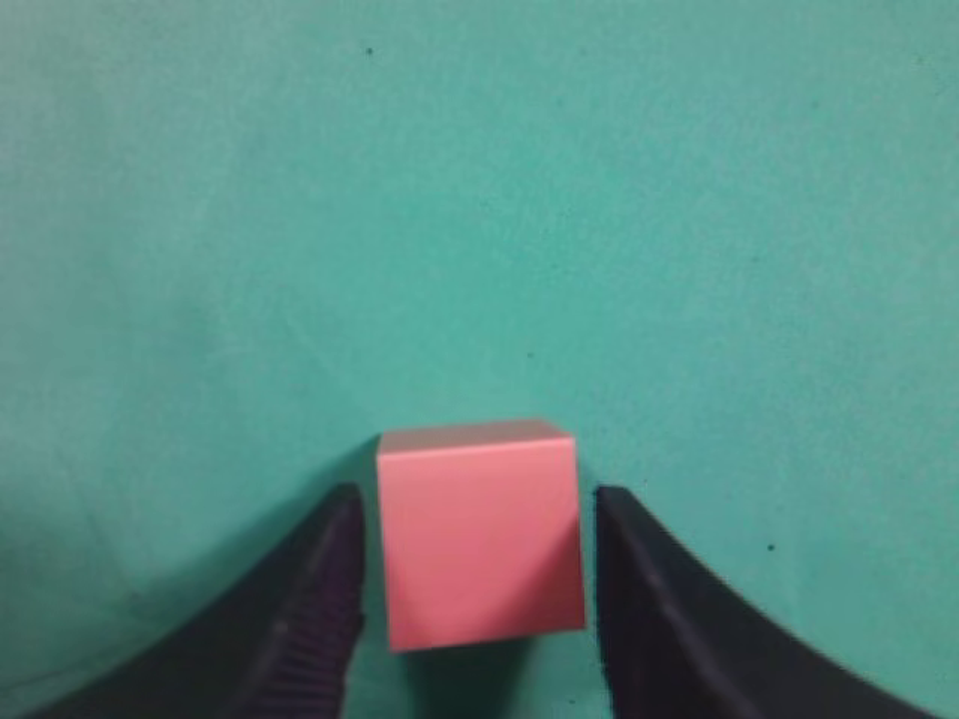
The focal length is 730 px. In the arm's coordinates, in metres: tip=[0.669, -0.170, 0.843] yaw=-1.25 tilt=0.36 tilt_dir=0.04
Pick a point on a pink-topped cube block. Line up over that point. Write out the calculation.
Pink-topped cube block: at (480, 532)
Where the gripper would land: (475, 486)
Offset right in the image: about 0.000 m
Offset up in the image: about -0.005 m
Image right, in the arm's axes = (cos(yaw), sin(yaw)) = (cos(-1.25), sin(-1.25)) = (0.315, -0.949)
Image up, in the arm's axes = (-sin(yaw), cos(yaw)) = (0.949, 0.315)
Move = offset right * image right + offset up * image up = 0.000 * (0.315, -0.949) + (-0.005) * (0.949, 0.315) = (-0.005, -0.002) m
Target = tip + move = (0.669, -0.170) + (-0.005, -0.002) = (0.664, -0.172) m
Length of the move = sqrt((-0.005)^2 + (-0.002)^2) = 0.005 m
Already lined up (within 0.02 m)? 0.005 < 0.02, so yes
